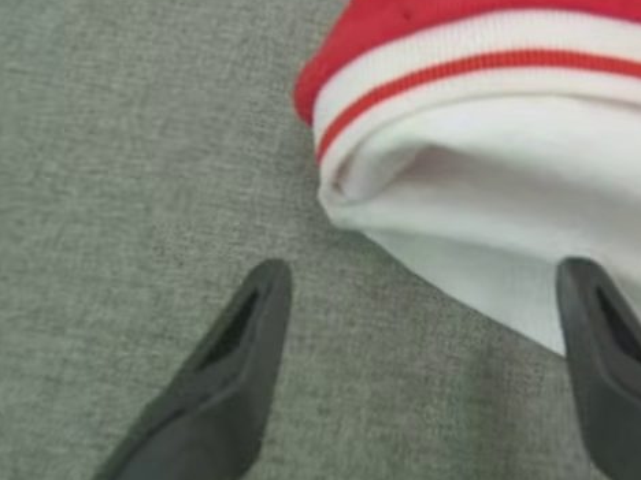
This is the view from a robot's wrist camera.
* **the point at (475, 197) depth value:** 10.6 centimeters.
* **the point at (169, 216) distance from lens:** 13.3 centimeters.
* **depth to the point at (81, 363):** 11.9 centimeters.
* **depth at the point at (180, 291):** 12.5 centimeters.
